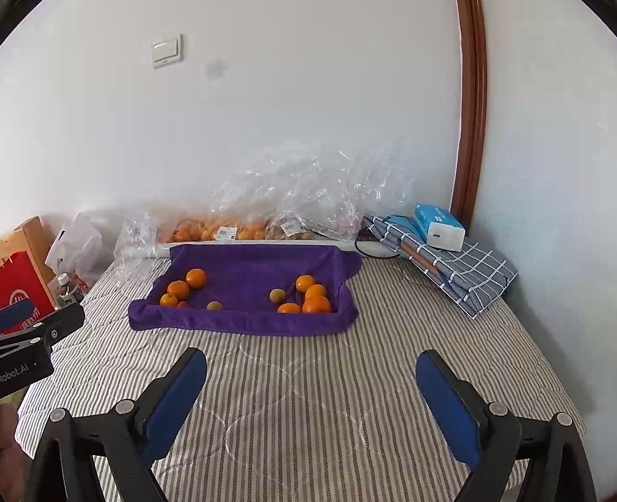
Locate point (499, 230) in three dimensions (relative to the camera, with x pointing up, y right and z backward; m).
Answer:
(0.064, 0.485, -0.564)

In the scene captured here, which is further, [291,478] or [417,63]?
[417,63]

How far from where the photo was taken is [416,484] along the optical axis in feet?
0.590

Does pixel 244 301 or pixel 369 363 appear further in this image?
pixel 244 301

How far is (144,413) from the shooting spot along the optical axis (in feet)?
0.203

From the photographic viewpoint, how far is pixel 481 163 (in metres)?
0.611

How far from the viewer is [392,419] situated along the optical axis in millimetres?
256

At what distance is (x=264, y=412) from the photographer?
0.880ft

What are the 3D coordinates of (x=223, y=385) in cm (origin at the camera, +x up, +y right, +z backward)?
(-16.9, -10.9, -29.9)

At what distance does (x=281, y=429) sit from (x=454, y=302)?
371 mm

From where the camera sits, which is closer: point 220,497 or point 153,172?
point 220,497

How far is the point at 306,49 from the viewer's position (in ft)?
1.734

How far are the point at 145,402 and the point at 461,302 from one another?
0.479 meters

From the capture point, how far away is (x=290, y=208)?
0.626 metres

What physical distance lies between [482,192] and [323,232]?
0.469m

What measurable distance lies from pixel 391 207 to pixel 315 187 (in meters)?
0.196

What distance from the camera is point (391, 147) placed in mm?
651
